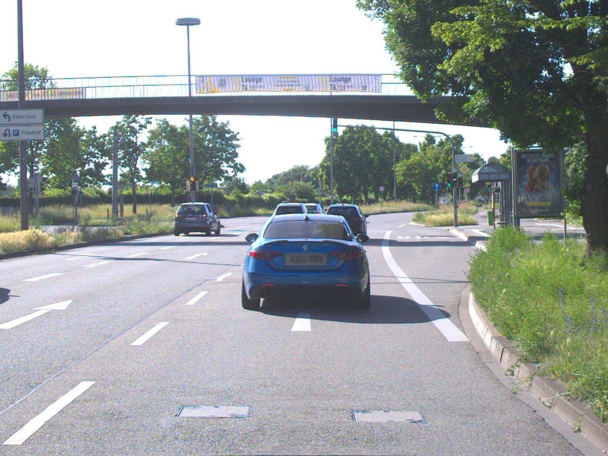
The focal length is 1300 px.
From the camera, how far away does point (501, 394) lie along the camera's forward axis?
36.4 feet

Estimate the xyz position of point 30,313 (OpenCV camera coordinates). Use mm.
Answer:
(-3956, 1232, 18831)

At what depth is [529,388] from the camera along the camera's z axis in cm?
1121

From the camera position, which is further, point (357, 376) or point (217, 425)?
point (357, 376)

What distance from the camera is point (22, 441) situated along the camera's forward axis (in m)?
8.68

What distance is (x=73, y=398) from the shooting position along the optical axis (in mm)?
10635

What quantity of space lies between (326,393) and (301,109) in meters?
46.4

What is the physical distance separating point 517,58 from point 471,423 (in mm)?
14085

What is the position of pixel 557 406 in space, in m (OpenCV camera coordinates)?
(1.99, 1.39, 10.20)

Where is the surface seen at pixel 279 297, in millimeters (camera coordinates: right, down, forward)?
(-334, 958, 17994)

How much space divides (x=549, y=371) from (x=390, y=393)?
4.84ft

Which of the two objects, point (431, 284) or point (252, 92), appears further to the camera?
point (252, 92)

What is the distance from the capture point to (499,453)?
8.36 metres

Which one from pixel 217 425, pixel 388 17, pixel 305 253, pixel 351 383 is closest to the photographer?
pixel 217 425

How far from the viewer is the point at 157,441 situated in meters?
8.73

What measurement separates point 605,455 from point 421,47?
50.9 feet

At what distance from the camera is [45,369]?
1240 cm

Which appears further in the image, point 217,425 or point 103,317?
point 103,317

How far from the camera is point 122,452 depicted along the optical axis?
835cm

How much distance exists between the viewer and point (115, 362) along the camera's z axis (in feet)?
43.0

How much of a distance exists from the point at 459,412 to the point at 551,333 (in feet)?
8.49

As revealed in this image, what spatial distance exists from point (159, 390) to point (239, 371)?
1.64 m

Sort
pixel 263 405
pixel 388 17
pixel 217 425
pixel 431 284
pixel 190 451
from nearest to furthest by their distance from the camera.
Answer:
pixel 190 451, pixel 217 425, pixel 263 405, pixel 388 17, pixel 431 284
